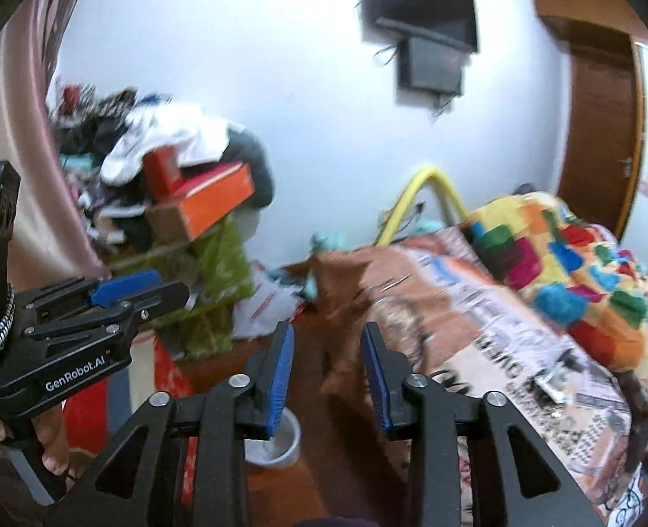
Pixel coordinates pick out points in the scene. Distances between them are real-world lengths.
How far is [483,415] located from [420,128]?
4.738ft

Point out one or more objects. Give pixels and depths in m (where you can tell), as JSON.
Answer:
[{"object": "bin", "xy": [286, 439], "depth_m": 0.698}, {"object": "patchwork quilt", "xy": [569, 263]}]

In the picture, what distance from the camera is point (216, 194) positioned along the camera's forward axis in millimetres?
597

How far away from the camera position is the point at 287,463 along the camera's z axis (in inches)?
22.96

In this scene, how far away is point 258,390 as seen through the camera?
0.253ft

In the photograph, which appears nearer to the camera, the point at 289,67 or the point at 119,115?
the point at 119,115

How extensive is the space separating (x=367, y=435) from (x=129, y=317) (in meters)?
0.847

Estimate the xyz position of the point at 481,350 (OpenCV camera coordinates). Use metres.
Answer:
(0.307, 0.169, 0.434)

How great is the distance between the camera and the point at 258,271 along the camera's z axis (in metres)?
1.029

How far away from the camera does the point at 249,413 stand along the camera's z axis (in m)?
0.069

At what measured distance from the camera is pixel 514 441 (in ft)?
0.162

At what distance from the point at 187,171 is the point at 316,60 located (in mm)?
740

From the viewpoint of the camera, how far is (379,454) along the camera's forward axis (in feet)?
2.181

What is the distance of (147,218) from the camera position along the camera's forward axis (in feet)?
1.829

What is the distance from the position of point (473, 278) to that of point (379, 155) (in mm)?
840

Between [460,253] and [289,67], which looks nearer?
[460,253]

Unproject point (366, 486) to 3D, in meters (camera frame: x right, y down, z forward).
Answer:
(0.127, 0.658, 0.576)

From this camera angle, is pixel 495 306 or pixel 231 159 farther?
pixel 231 159
